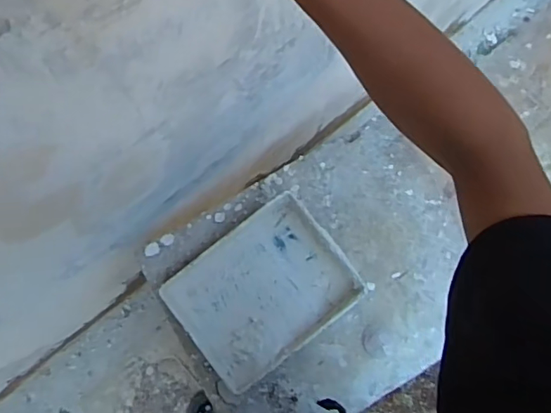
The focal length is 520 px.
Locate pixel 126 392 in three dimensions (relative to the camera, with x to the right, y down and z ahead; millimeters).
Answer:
(-471, 586, 1643)

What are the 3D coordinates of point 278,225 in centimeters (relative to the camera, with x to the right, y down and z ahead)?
(0.7, 4.3, 119.2)

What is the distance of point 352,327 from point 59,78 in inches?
32.39

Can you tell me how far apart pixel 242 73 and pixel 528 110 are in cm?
134.1

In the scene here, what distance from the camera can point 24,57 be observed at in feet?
1.795

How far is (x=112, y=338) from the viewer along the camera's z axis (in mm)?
1659

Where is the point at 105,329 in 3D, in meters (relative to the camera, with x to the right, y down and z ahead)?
(-0.541, 0.394, 1.662)

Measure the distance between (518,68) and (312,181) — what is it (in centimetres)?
112.5

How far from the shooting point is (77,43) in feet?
1.916

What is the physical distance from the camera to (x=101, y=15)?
573mm

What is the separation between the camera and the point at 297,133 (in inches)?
60.56

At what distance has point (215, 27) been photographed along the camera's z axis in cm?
75.2

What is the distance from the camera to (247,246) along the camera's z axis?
116.0 centimetres

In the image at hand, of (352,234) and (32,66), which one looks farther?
(352,234)

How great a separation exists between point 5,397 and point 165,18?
4.670 ft

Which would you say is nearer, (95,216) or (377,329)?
(95,216)

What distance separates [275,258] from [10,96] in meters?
0.705

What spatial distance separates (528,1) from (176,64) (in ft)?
5.675

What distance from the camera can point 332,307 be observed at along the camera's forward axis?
3.813ft

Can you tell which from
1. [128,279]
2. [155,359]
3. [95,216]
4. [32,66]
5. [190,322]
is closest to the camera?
[32,66]

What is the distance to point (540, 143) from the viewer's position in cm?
190.6

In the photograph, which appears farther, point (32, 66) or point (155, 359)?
point (155, 359)

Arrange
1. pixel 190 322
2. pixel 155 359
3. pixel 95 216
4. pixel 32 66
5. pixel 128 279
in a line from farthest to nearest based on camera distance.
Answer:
pixel 155 359 → pixel 128 279 → pixel 190 322 → pixel 95 216 → pixel 32 66
